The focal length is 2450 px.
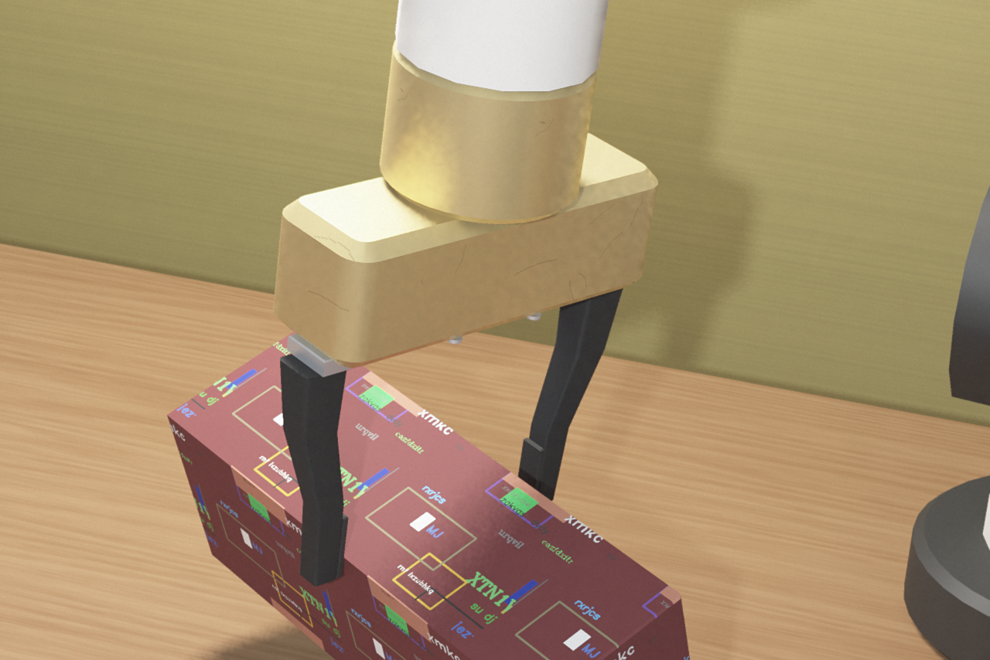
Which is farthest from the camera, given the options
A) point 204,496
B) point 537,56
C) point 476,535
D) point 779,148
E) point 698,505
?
point 779,148

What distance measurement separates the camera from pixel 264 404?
87.9 cm

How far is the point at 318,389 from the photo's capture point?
2.517 feet

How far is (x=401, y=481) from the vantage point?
2.752 ft

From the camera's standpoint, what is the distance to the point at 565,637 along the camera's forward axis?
2.545 ft

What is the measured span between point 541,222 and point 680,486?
326mm

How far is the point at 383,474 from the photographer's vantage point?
843 mm

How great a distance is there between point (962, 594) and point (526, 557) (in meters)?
0.226

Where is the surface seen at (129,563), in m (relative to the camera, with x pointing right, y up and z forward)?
(-0.148, -0.095, 0.995)

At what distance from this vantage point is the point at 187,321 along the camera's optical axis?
120.2 centimetres

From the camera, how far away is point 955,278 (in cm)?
130.1

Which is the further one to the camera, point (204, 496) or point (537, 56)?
point (204, 496)

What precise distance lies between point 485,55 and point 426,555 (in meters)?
0.177

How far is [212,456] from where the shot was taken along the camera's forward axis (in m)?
0.867

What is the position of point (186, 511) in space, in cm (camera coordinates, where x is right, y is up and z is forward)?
(-13.0, -7.7, 103.5)

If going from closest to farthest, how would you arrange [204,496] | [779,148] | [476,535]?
1. [476,535]
2. [204,496]
3. [779,148]

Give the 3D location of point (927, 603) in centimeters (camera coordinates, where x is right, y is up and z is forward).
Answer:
(17.1, -10.8, 96.9)

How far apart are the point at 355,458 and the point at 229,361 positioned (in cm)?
32.5

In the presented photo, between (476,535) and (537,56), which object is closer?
(537,56)

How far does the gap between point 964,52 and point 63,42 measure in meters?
0.510

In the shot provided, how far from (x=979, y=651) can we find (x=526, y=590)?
0.782 feet

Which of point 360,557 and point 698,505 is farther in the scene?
point 698,505

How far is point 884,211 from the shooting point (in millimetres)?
1298
